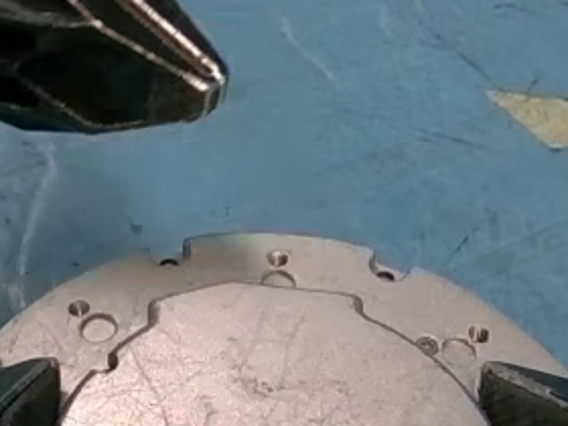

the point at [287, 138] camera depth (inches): 8.2
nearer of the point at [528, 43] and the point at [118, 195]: point at [118, 195]
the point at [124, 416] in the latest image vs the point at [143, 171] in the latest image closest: point at [124, 416] in the latest image
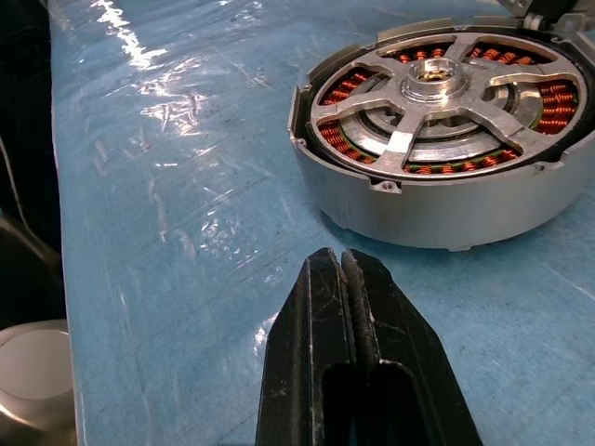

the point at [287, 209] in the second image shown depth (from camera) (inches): 6.0
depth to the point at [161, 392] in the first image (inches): 3.8
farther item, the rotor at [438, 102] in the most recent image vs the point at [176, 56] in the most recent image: point at [176, 56] in the most recent image
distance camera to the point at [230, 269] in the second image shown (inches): 5.4
